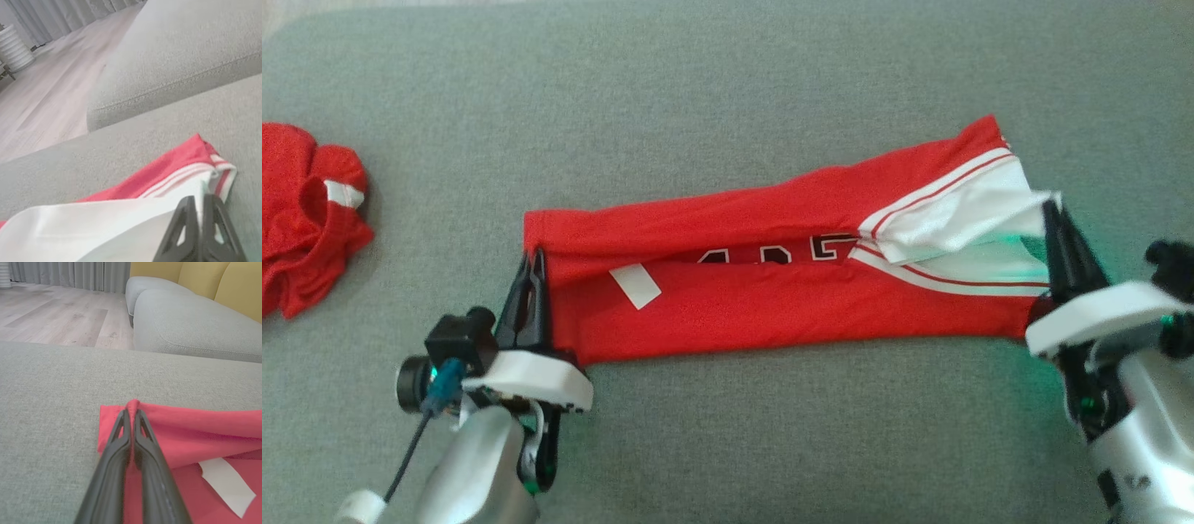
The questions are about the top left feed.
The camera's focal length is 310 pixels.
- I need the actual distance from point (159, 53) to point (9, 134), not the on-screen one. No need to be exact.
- Around 1524 mm.
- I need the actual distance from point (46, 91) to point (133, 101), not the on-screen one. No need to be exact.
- Around 1839 mm.
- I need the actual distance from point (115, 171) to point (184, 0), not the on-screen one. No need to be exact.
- Around 579 mm.
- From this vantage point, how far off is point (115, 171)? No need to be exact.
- Roughly 251 mm from the viewpoint.
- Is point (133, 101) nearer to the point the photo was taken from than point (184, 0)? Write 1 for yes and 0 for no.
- 1
